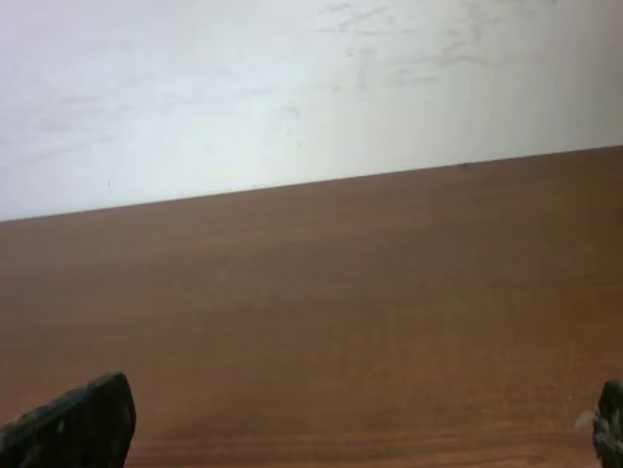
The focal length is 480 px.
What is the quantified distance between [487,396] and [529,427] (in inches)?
1.24

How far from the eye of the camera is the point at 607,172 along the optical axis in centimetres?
51.1

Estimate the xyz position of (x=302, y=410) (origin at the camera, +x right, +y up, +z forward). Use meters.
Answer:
(-0.005, -0.114, 0.314)

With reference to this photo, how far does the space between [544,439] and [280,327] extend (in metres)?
0.210

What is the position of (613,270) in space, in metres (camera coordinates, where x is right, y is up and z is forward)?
(0.249, -0.031, 0.366)

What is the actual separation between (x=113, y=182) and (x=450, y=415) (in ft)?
1.792

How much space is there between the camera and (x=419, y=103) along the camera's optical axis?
1.874ft

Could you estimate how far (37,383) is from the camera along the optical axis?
15.42 inches

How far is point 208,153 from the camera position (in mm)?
632

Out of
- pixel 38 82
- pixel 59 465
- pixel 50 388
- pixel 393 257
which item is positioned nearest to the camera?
pixel 59 465

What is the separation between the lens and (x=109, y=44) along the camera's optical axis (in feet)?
1.891

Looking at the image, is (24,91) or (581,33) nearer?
(581,33)

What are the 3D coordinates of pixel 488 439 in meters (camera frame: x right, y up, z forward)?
(0.103, -0.119, 0.266)

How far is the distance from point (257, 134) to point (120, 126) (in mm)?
171

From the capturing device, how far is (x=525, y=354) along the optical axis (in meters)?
0.313

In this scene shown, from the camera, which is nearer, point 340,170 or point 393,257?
point 393,257

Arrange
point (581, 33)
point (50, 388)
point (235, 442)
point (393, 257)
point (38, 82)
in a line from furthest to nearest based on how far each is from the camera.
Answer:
point (38, 82) → point (581, 33) → point (393, 257) → point (50, 388) → point (235, 442)

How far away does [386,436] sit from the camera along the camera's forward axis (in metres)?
0.284

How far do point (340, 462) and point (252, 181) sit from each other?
0.431m

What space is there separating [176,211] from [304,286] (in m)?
0.269

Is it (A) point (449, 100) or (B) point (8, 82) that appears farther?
(B) point (8, 82)

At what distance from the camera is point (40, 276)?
0.547 metres

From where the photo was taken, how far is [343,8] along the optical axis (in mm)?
528
